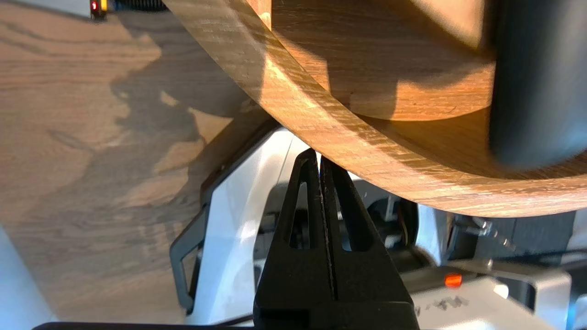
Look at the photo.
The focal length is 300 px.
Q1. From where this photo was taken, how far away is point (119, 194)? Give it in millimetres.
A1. ~694 millimeters

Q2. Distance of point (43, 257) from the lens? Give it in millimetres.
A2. ~709 millimeters

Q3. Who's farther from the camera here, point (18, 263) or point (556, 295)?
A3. point (18, 263)

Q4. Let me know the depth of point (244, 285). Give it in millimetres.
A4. ~567 millimeters

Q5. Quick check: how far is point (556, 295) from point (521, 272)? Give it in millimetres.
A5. ~41 millimeters

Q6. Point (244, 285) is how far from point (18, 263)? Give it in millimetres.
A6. ~560 millimeters

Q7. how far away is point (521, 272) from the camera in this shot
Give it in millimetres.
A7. ~340 millimeters

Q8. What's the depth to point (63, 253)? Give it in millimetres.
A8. ~717 millimeters

